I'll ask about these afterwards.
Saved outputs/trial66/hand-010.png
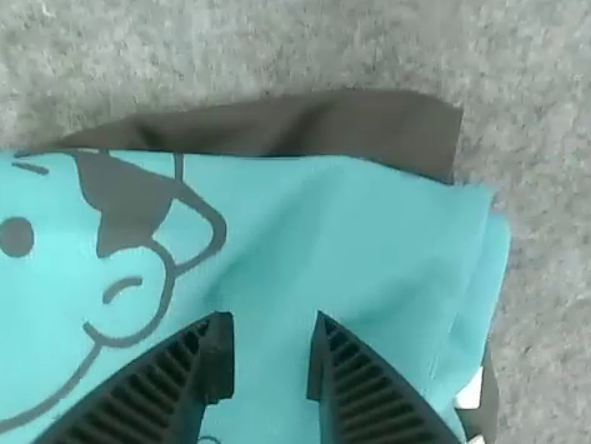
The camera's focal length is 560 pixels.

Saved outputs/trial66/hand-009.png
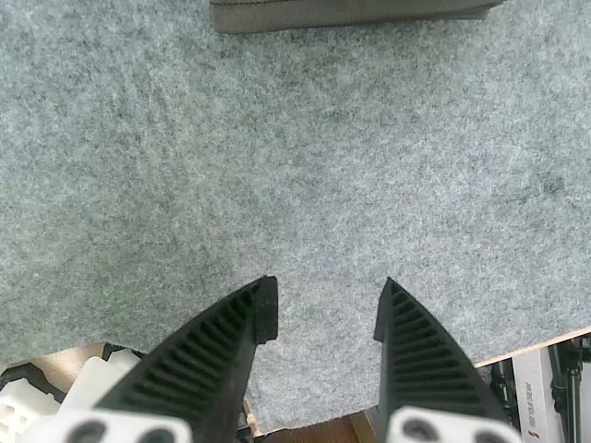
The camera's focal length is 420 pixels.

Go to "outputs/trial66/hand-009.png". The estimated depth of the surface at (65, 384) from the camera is 226 mm.
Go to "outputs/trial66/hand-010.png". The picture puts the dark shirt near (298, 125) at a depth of 178 mm.
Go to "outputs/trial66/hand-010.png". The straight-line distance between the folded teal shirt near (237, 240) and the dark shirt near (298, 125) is 51 mm.
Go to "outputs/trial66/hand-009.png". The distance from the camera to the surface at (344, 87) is 210 mm.
